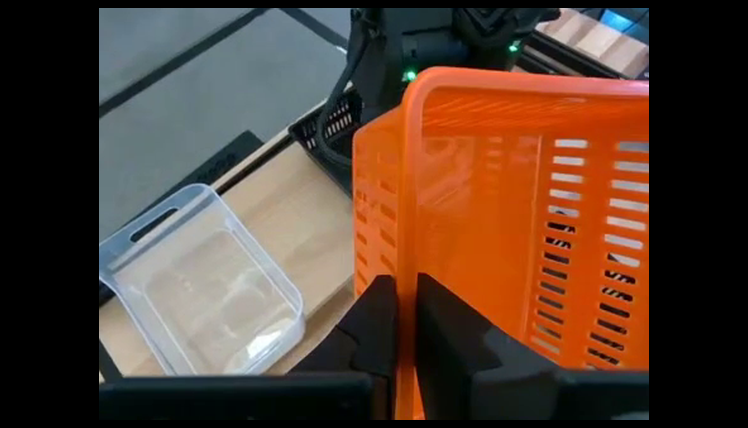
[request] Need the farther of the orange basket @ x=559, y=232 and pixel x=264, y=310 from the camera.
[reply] Pixel x=264, y=310
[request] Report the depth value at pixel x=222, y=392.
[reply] 3.4 cm
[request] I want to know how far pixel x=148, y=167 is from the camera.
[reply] 162.5 cm
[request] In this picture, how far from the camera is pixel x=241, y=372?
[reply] 45.2 cm
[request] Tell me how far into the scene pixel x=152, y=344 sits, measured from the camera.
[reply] 45.5 cm
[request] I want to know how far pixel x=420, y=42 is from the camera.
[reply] 26.7 cm
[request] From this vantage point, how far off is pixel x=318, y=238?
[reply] 50.5 cm
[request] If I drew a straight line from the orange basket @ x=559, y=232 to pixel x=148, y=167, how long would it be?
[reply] 176.1 cm
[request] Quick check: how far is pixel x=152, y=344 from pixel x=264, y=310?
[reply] 12.9 cm
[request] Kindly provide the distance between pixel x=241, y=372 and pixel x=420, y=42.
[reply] 38.8 cm
